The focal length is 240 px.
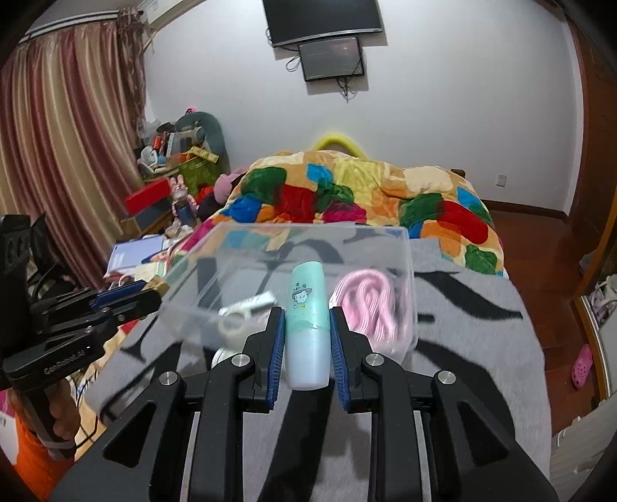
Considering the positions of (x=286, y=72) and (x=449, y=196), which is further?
(x=286, y=72)

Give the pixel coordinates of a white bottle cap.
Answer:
[222,357]

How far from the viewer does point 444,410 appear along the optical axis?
0.160 feet

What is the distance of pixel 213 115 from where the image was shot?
1588mm

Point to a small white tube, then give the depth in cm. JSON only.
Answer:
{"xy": [251, 303], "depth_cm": 27.4}

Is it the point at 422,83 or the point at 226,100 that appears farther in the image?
the point at 226,100

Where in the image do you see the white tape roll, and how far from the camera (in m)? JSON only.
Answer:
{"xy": [233, 326], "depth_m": 0.185}

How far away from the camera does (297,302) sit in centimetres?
12.0

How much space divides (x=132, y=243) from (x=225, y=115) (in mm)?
1301

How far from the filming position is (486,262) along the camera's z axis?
43.9cm

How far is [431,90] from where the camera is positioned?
1104 mm

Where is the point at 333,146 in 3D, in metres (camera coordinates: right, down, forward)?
(0.214, -0.776, 1.556)

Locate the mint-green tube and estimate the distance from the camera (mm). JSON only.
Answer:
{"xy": [307, 321], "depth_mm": 111}

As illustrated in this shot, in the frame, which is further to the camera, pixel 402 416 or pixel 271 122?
pixel 271 122

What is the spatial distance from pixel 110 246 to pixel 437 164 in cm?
247.0

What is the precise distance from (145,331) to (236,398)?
0.295m

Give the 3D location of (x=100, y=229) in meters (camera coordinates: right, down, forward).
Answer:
(-1.467, -0.198, 1.251)

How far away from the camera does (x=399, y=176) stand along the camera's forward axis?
0.751 m

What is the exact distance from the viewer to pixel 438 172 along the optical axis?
0.707 metres

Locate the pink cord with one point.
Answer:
(370, 305)

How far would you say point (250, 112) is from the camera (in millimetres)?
1530

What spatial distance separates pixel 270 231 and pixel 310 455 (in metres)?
0.261
